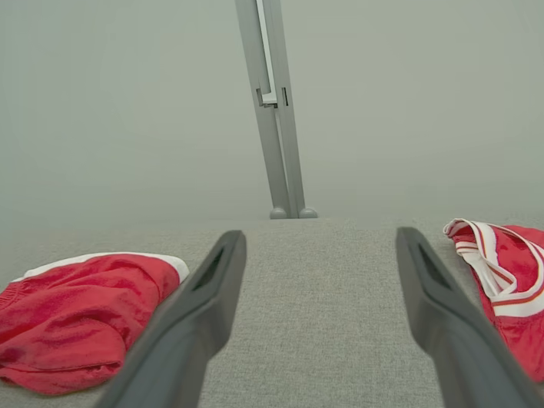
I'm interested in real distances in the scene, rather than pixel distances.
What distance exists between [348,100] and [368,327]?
0.500 meters

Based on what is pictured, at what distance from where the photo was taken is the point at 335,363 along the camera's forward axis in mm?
291

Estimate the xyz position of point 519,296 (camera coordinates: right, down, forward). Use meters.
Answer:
(0.184, 0.069, 0.265)

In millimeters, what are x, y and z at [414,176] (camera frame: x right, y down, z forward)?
(287, -56, 745)

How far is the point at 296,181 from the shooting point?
2.680ft

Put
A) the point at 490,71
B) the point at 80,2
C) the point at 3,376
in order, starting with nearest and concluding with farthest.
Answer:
the point at 3,376 → the point at 490,71 → the point at 80,2

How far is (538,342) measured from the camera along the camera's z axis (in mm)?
250

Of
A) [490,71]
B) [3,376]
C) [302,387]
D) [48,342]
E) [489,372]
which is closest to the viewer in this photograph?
[489,372]

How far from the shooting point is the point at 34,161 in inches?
37.59

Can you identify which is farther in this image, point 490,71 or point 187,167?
point 187,167

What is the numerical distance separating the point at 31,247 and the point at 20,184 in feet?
1.691

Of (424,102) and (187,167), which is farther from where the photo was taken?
(187,167)

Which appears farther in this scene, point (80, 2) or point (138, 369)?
point (80, 2)

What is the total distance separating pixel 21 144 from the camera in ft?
3.086

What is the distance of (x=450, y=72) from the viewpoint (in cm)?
64.6

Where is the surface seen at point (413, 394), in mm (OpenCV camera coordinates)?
(100, 135, 257)

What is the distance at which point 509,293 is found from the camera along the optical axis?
0.887ft

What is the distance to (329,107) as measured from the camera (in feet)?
2.384

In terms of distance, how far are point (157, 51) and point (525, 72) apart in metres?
0.682

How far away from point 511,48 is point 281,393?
0.656 m

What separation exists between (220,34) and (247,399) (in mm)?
648

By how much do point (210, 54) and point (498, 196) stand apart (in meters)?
0.634

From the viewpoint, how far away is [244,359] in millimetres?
311
